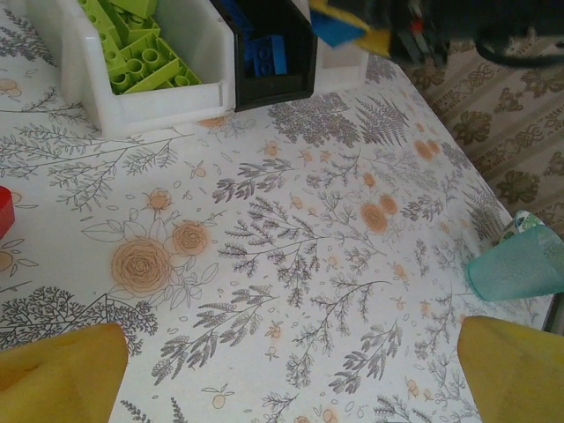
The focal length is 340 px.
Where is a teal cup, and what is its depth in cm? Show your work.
Position in the image: (515, 263)
Endpoints: (511, 237), (520, 298)
Size in pixels = sqrt((520 - 511)**2 + (298 - 237)**2) = 62 px
True size ~ 7.3 cm
Distance = focal length * true size / size in pixels = 340 * 7.3 / 62 = 40.0 cm
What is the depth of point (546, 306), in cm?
52.0
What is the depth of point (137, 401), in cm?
20.0
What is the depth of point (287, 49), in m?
0.389
